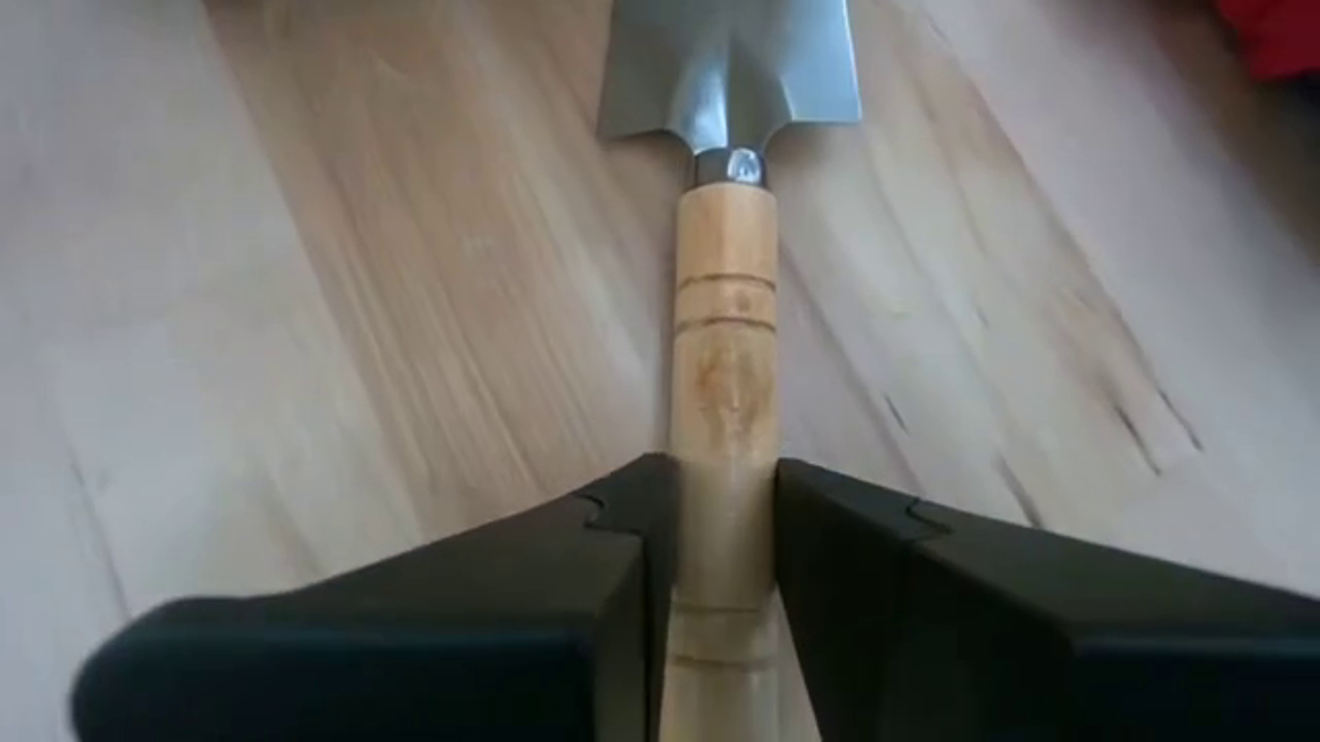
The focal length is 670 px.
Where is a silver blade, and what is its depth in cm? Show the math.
Position in the image: (727, 69)
Edges: (605, 77), (854, 77)
Size in pixels = 854 - 605 = 249 px
Physical size ~ 4.0 cm
Depth = focal length * physical size / size in pixels = 670 * 4.0 / 249 = 10.8 cm
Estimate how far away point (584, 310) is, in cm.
10.0
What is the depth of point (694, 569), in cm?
9.0
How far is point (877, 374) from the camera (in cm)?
10.3
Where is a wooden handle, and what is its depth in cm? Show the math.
Position in the image: (722, 689)
Edges: (679, 462), (774, 463)
Size in pixels = sqrt((774 - 679)**2 + (463 - 462)**2) = 95 px
Physical size ~ 1.3 cm
Depth = focal length * physical size / size in pixels = 670 * 1.3 / 95 = 9.2 cm
